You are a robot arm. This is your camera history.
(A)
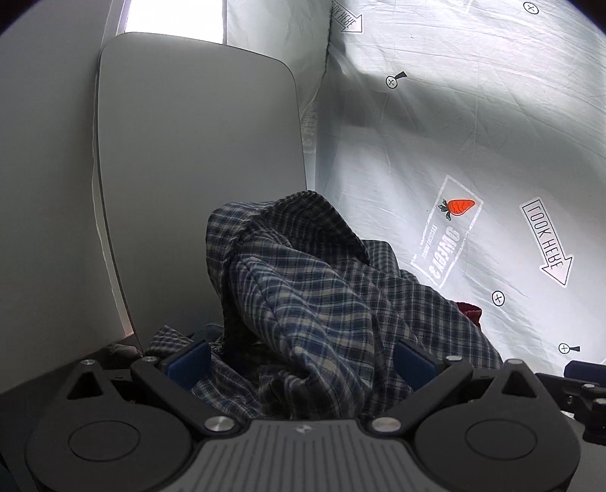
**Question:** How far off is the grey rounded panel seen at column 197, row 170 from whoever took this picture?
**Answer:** 0.378 m.

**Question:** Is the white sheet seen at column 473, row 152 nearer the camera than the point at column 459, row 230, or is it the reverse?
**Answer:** The white sheet seen at column 473, row 152.

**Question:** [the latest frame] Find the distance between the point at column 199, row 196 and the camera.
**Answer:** 0.397 m.

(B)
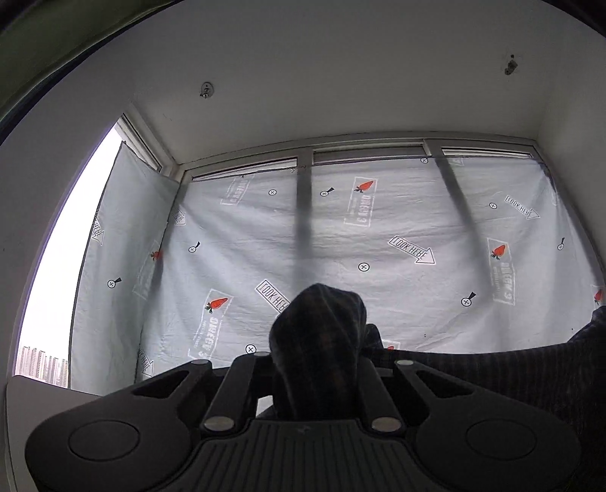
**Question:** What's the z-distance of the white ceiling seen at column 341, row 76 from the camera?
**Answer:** 0.816 m.

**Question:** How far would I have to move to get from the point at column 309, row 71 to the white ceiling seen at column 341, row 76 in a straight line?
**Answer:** 0.115 m.

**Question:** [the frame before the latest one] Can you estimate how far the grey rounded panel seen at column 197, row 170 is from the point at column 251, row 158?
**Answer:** 0.108 m.

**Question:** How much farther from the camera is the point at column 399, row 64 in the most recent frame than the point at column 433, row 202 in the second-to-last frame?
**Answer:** 0.312 m.

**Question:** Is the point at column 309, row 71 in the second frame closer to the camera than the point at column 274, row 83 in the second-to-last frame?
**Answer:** No.

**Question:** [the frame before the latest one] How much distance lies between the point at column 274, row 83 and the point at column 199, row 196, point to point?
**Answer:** 0.254 m.

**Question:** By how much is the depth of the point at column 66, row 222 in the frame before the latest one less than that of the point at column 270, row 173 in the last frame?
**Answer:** 0.782 m.

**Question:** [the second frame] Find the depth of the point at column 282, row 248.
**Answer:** 0.838 m.

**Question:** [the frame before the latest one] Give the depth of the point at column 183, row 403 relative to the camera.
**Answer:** 0.068 m.

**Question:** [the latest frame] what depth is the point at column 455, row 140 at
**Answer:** 0.978 m.

